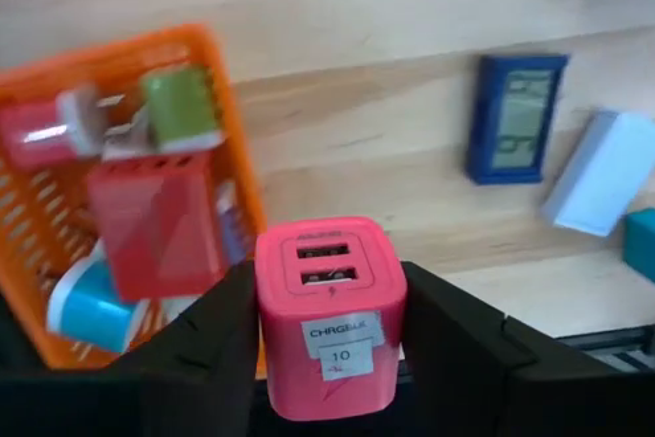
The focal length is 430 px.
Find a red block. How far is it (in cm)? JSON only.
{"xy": [151, 199], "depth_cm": 15.3}
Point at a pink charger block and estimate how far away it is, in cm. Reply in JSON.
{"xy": [331, 280], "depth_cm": 8.9}
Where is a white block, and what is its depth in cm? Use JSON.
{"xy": [625, 143], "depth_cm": 20.2}
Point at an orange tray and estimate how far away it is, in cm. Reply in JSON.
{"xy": [19, 209], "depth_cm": 17.3}
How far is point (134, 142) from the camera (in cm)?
16.8
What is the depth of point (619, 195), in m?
0.213
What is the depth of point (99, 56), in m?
0.137
